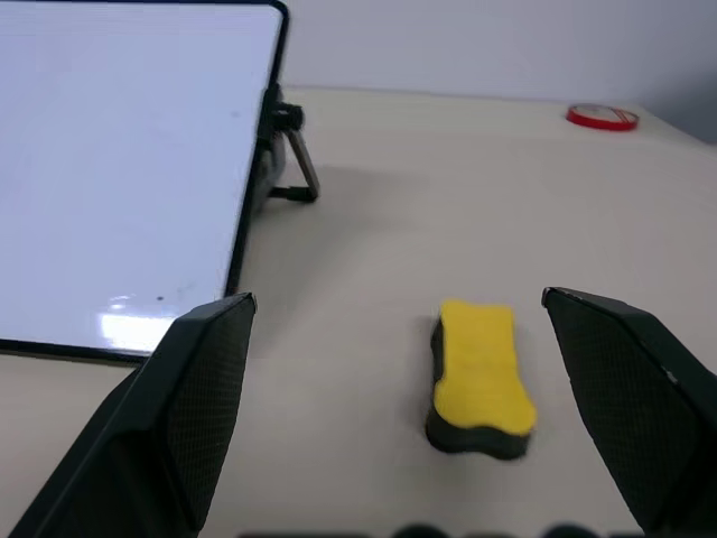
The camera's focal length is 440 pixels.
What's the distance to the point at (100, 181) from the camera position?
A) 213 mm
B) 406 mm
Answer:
A
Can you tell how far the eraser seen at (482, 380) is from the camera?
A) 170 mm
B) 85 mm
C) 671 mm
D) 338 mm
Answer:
A
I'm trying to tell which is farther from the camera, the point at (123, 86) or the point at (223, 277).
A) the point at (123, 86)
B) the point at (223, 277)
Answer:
A
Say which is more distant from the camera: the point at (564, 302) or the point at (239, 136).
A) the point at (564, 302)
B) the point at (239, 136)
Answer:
B
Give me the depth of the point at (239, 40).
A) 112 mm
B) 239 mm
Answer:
B
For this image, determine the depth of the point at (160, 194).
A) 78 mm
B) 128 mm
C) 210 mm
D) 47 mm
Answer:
C
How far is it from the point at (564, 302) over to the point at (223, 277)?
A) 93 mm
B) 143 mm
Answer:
B
